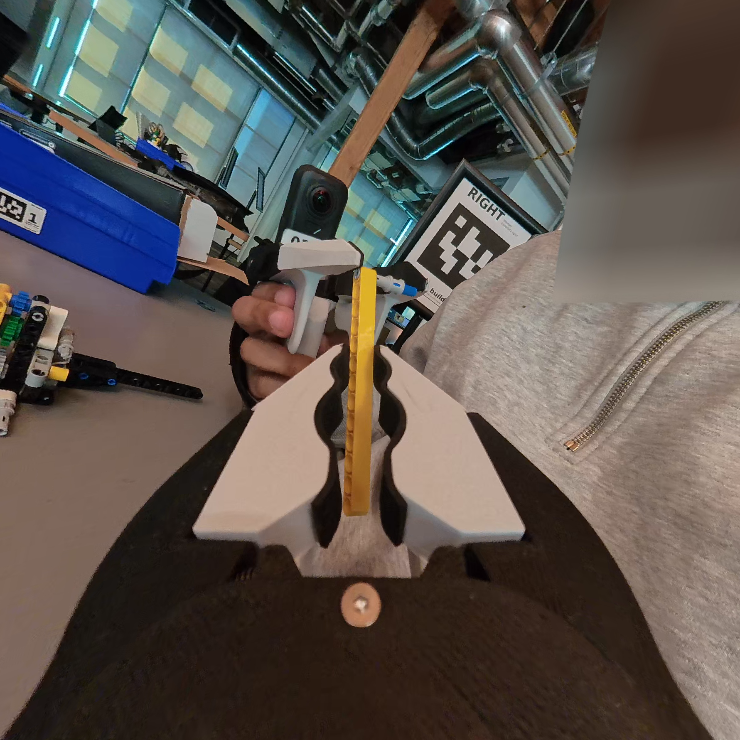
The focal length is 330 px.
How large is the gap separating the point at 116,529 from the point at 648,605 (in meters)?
0.246

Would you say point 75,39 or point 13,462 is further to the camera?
point 75,39

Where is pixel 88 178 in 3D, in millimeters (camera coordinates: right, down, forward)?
(-302, -204, 362)

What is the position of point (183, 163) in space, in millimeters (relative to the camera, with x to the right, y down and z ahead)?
(-1196, -1320, 2178)

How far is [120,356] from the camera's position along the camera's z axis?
0.955 ft

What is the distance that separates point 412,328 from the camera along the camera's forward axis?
0.820m

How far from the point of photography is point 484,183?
2.393 feet

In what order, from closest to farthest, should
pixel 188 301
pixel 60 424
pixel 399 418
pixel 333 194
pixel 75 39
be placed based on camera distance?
pixel 399 418, pixel 60 424, pixel 333 194, pixel 188 301, pixel 75 39

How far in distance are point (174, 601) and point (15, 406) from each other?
21.9 centimetres

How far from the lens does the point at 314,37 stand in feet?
12.373

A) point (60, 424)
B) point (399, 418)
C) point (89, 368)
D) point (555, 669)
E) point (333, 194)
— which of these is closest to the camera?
point (555, 669)

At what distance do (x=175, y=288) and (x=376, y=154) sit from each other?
5494 millimetres

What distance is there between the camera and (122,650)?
4.7cm

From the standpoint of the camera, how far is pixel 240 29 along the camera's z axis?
4.745 m

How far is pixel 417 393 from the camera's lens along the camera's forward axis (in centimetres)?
10.2

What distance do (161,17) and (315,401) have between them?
24.926 feet

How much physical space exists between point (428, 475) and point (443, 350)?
26.2 cm

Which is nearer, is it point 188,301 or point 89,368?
point 89,368

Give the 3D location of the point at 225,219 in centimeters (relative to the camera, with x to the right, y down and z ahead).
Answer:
(-65.5, -67.8, 153.1)

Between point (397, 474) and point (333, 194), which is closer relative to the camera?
point (397, 474)

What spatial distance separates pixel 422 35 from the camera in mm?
2475

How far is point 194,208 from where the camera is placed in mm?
459
